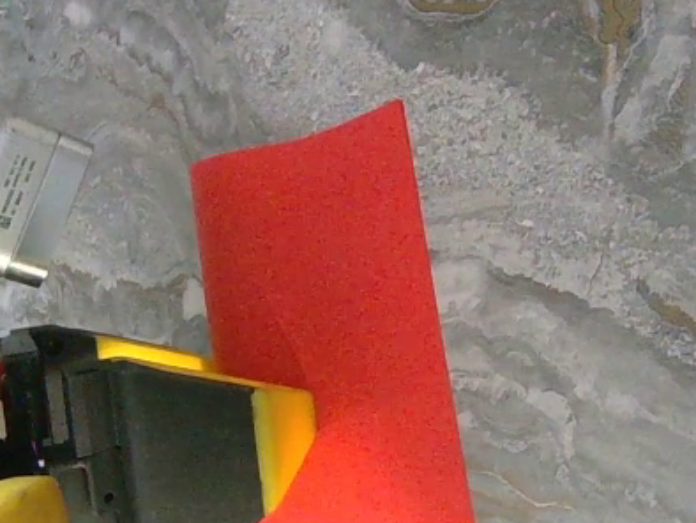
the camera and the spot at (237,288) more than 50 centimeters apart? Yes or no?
no
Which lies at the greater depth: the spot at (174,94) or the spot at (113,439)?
the spot at (174,94)
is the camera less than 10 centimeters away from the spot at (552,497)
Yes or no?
no
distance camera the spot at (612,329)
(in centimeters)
approximately 16.3 centimeters
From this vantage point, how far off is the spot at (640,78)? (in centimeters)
approximately 15.6 centimeters
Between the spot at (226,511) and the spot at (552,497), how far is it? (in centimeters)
approximately 8.5 centimeters
